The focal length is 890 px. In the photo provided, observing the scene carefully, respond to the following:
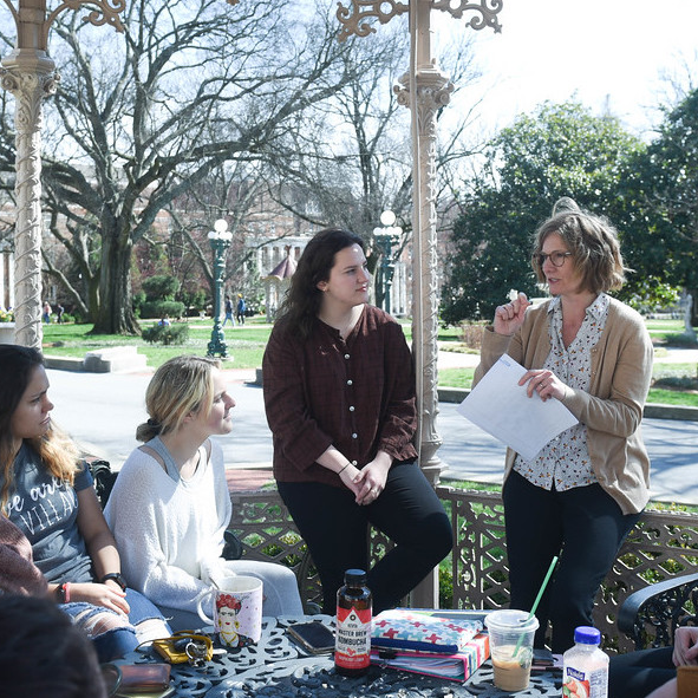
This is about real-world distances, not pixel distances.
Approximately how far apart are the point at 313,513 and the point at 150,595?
2.44 ft

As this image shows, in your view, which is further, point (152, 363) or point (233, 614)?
point (152, 363)

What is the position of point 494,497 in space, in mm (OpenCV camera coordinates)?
(575, 587, 3523)

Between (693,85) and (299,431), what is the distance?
1617 cm

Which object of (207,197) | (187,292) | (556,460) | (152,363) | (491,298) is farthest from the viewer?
(187,292)

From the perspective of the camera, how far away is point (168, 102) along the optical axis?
2247 centimetres

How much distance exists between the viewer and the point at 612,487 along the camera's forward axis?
2.86 meters

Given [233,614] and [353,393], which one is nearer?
[233,614]

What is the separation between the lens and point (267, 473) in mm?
9463

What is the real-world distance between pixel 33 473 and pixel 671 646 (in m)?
1.83

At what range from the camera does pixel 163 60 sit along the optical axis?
2182 centimetres

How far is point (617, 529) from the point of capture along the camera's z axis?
286 centimetres

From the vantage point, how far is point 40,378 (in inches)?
101

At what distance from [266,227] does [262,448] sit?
1912 centimetres

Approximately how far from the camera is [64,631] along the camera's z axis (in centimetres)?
77

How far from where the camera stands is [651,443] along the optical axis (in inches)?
424

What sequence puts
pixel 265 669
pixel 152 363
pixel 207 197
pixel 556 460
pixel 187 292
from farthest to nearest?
1. pixel 187 292
2. pixel 207 197
3. pixel 152 363
4. pixel 556 460
5. pixel 265 669

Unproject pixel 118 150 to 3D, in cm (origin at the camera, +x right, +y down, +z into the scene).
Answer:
(-582, -503, 2260)

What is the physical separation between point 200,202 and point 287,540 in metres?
20.8

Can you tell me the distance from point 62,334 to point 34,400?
24.0 m

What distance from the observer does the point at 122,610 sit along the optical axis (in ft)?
7.97

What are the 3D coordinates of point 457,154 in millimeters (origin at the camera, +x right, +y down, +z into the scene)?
(2645, -4743, 21375)
